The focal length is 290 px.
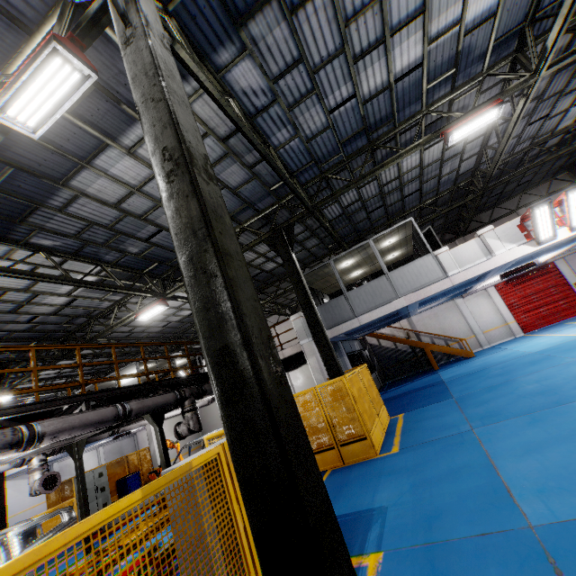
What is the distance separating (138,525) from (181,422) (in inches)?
138

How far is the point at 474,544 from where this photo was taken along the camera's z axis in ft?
11.7

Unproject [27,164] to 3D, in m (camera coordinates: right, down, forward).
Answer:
(-6.01, -2.85, 6.64)

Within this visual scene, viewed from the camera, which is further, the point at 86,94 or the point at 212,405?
the point at 212,405

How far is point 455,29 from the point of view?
7.40 m

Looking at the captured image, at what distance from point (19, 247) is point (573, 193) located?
694 inches

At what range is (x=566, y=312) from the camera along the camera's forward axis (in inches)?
752

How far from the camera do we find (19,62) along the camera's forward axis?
4.88m

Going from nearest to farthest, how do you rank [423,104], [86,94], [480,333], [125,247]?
[86,94]
[423,104]
[125,247]
[480,333]

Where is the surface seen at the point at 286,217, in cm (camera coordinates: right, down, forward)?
(-6, -312, 1273)

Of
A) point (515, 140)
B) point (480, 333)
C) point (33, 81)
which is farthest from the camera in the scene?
point (480, 333)

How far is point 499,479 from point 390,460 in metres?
2.95

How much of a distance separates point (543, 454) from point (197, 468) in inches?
224

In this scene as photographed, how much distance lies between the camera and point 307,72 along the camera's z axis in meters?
7.03

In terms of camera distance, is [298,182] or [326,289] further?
[326,289]

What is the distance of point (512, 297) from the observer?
20.4 metres

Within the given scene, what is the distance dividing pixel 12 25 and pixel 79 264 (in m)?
7.57

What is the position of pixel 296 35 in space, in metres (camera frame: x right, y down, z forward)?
(0.18, -5.37, 6.13)

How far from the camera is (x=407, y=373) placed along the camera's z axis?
2230cm

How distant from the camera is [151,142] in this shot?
9.30 feet

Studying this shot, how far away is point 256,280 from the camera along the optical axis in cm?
1805

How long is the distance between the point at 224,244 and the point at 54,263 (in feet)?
32.2
